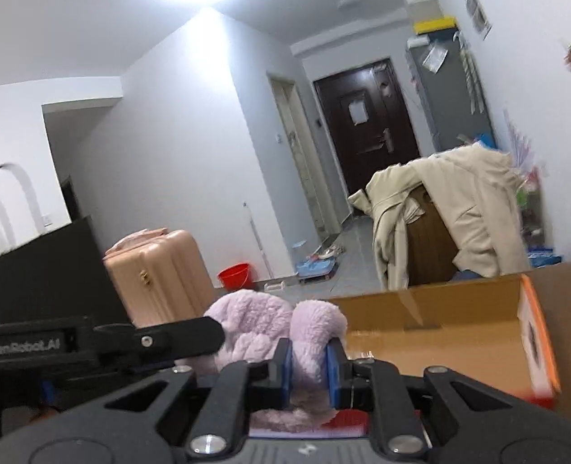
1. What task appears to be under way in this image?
Picking up or moving a cloth
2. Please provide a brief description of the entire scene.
The photo shows the interior of a home with pale walls, viewed at a tilt from behind a black gripper. The gripper is at a soft, pale purple cloth, with an open cardboard-coloured box behind it. Further back are a pink suitcase, a red basin, a beige garment draped over a piece of furniture and a dark door.
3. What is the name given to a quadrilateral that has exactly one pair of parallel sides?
Such a quadrilateral is called a trapezium, or a trapezoid in American English.
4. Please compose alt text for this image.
A black gripper handles a soft pastel cloth in front of an open box in a home interior.
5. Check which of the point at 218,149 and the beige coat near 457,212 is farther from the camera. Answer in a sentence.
It's the point at 218,149.
